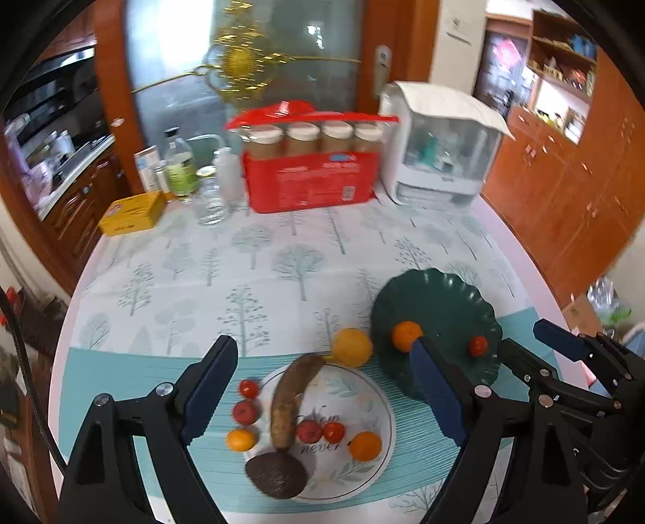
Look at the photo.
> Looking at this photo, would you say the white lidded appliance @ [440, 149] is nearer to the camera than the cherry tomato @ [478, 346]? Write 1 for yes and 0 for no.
0
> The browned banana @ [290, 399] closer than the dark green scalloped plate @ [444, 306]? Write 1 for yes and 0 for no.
1
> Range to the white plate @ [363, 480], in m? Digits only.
0.230
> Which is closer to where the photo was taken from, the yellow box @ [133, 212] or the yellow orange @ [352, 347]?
yellow orange
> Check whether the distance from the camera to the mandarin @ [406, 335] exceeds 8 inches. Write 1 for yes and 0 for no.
1
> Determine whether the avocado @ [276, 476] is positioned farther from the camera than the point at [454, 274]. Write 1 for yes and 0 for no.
0
